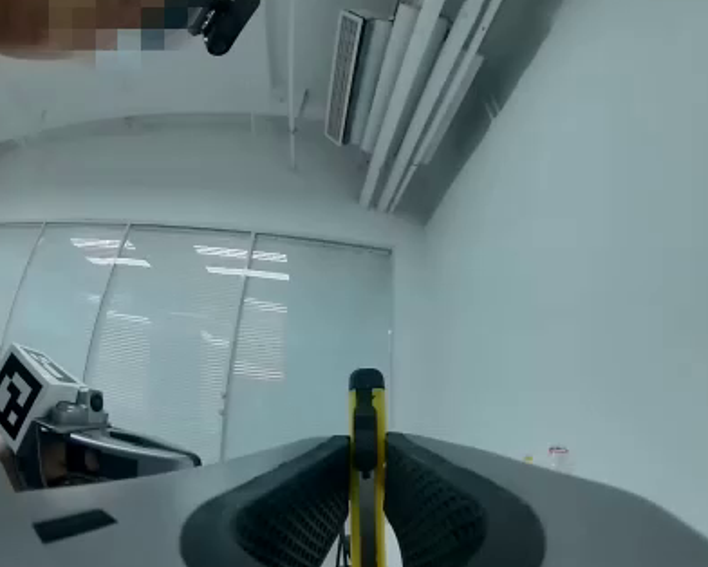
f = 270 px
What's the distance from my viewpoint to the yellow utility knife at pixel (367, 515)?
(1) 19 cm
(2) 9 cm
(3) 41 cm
2

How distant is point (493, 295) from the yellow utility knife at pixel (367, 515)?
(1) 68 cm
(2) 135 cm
2

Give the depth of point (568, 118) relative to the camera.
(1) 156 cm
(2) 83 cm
2

